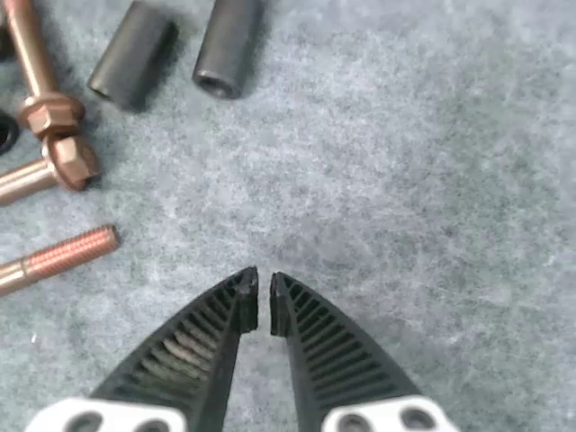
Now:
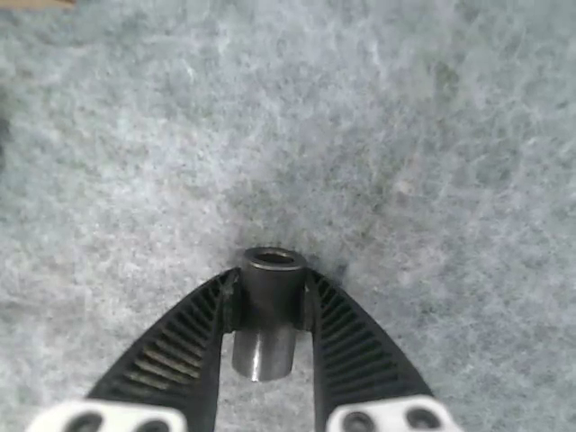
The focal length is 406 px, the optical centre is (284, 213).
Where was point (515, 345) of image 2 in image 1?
out of view
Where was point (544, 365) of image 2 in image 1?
out of view
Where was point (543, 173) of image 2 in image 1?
out of view
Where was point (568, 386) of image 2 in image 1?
out of view
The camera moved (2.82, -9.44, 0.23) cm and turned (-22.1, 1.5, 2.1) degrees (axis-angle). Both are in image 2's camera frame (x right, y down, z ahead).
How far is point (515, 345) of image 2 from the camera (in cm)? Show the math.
In image 1: out of view, so can't triangulate
Depth: about 12.9 cm
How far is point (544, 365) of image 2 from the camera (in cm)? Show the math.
In image 1: out of view, so can't triangulate
Depth: about 13.1 cm
